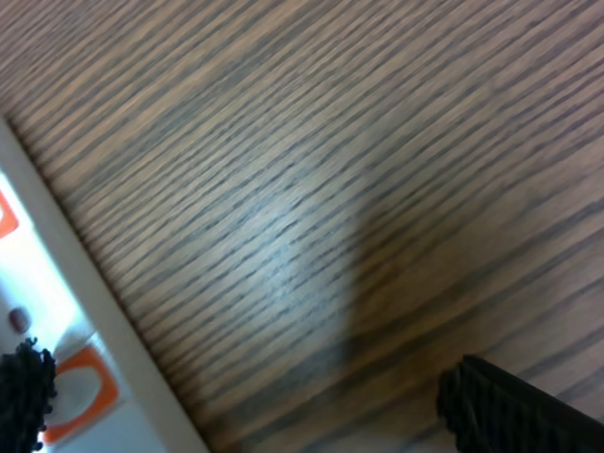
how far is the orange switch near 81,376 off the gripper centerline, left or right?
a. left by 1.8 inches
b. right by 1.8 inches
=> a. left by 1.8 inches
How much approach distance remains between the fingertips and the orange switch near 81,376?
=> 0.3 inches
